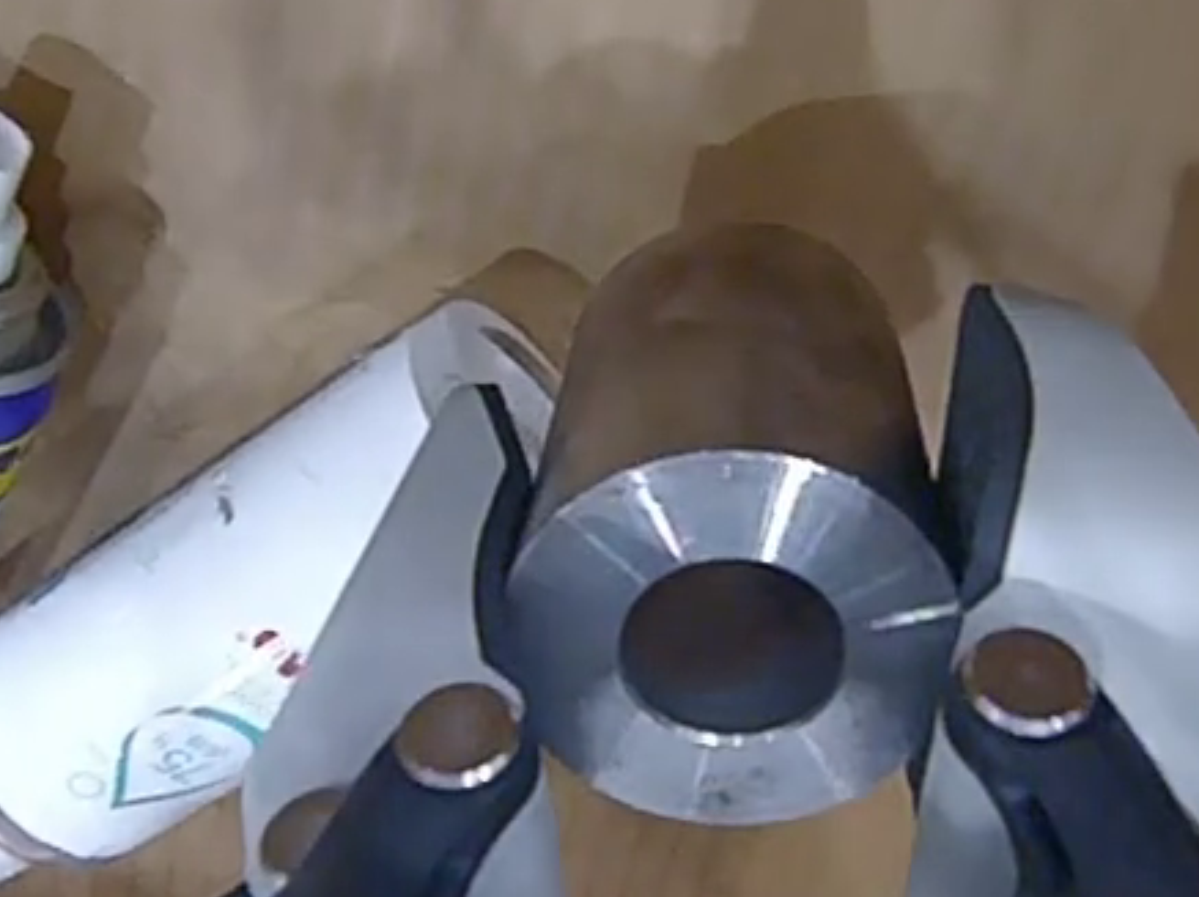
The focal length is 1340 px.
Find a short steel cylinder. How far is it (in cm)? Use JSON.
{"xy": [747, 588], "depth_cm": 10.3}
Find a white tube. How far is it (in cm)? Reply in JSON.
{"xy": [165, 643], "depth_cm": 16.4}
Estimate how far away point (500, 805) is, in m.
0.08
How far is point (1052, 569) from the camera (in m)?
0.10
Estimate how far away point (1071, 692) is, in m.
0.09
